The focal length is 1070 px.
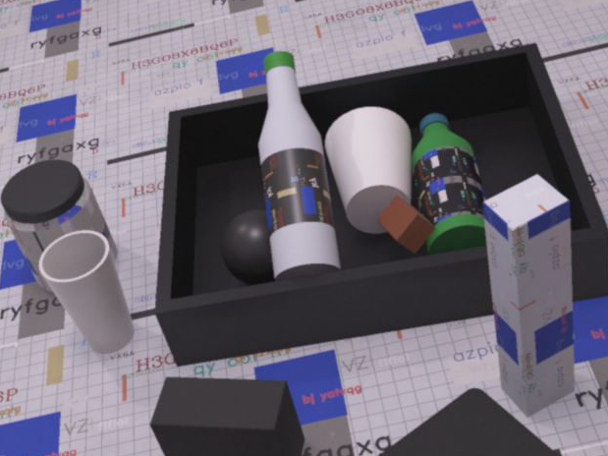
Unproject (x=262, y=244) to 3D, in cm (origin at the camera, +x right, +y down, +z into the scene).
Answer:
(-3.8, 1.5, 99.4)

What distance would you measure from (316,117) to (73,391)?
0.394 m

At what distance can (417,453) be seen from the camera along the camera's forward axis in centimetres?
86.0

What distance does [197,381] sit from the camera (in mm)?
866

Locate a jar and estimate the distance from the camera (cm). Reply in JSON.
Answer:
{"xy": [50, 209], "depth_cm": 101.6}

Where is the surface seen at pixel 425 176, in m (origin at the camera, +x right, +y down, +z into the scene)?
(0.117, -0.050, 1.029)

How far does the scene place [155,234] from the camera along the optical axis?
3.720ft

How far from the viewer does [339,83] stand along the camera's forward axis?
1.141 metres

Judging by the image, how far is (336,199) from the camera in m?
1.116

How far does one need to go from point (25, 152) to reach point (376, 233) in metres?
0.476

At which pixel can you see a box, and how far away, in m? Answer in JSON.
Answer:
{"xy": [531, 292], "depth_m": 0.784}

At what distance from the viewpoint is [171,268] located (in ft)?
3.212

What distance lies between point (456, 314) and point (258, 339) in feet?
0.591

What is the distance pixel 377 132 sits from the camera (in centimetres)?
105.0

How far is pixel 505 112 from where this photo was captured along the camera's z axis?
116.7cm

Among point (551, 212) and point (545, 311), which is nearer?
point (551, 212)

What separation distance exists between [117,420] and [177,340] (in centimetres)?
8.9

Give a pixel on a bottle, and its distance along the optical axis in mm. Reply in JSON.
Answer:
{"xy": [448, 188], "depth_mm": 1000}

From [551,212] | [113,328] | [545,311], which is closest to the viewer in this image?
[551,212]

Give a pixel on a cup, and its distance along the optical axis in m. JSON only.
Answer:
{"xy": [89, 291], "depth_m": 0.954}
